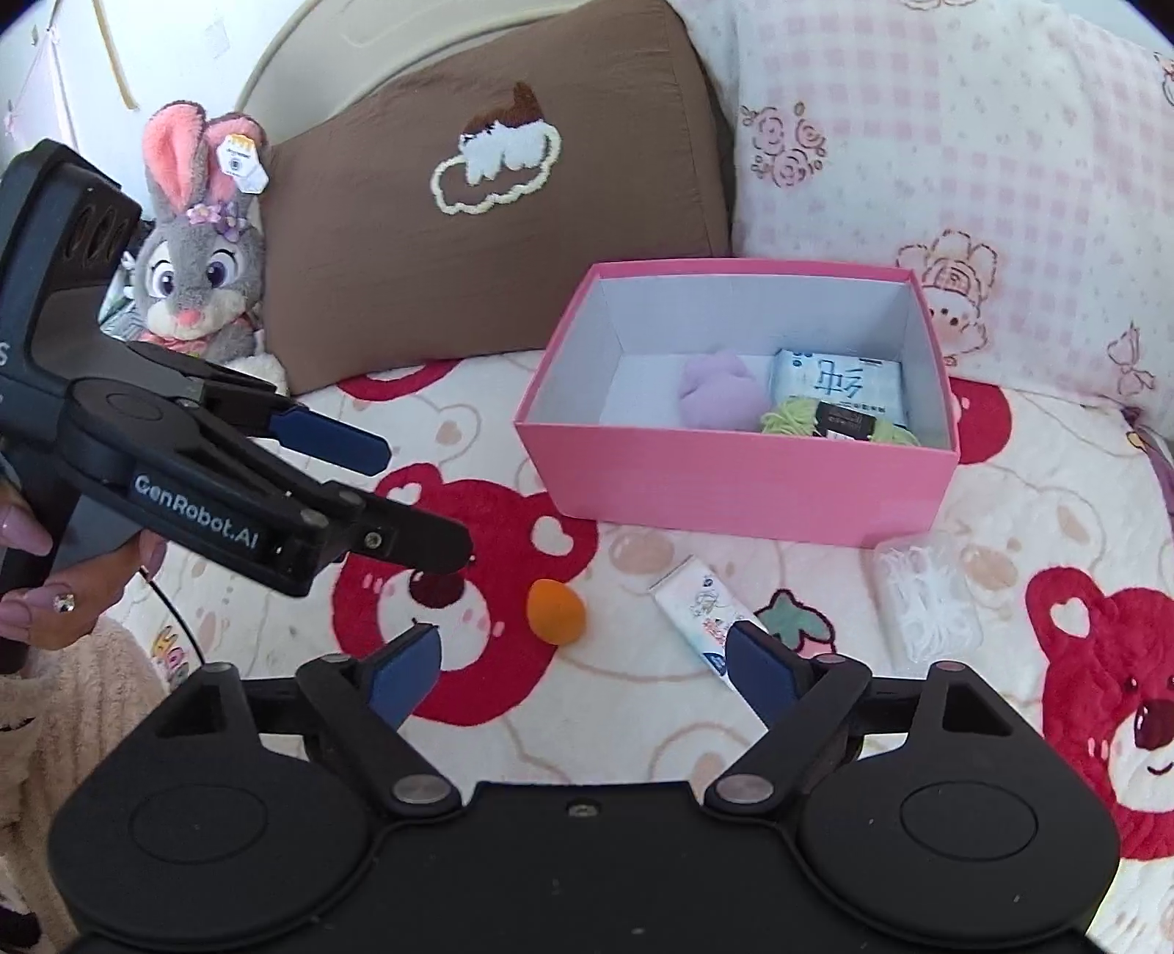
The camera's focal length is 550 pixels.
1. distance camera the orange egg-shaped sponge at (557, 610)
36.4 cm
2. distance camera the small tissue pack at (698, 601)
34.8 cm
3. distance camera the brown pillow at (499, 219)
45.7 cm
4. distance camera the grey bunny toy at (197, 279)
51.7 cm
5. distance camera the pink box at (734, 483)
33.8 cm
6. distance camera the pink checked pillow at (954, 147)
27.4 cm
